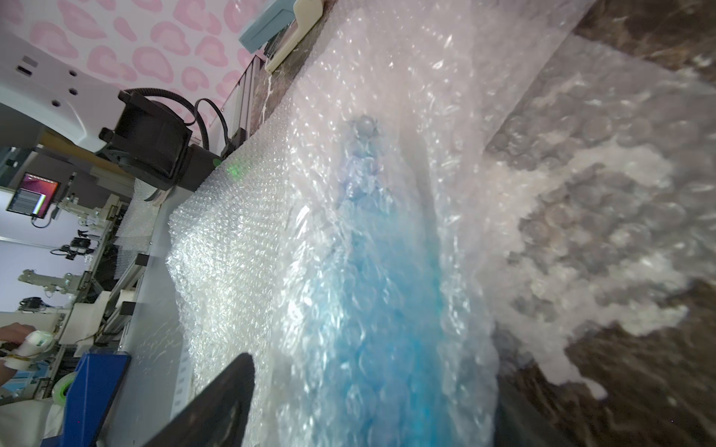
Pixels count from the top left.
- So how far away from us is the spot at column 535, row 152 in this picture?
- 0.120 m
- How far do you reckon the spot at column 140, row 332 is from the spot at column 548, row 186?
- 0.686 m
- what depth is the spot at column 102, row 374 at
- 0.457 m
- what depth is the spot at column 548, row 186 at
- 0.113 m
